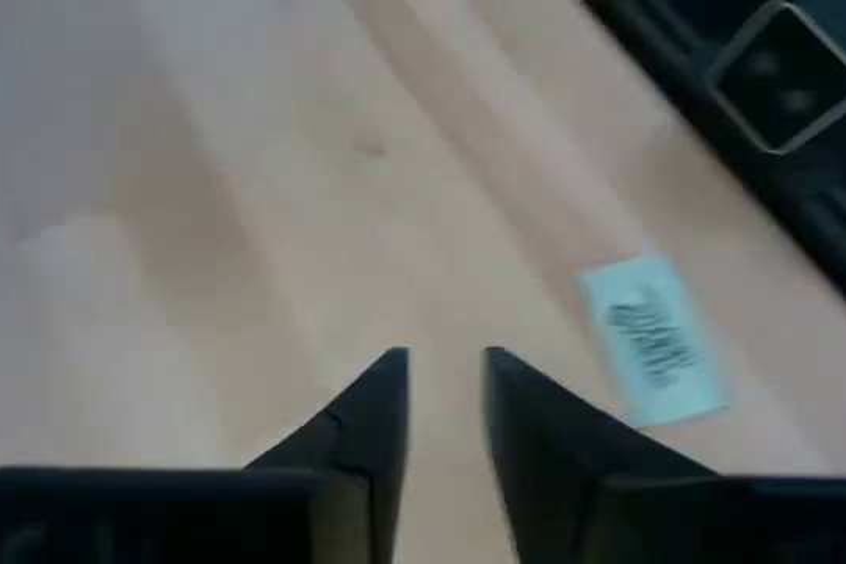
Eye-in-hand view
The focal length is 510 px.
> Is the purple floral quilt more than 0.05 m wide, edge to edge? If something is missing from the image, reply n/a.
n/a
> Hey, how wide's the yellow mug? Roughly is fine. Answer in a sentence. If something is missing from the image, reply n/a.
n/a
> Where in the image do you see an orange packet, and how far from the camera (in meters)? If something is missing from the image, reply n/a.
n/a
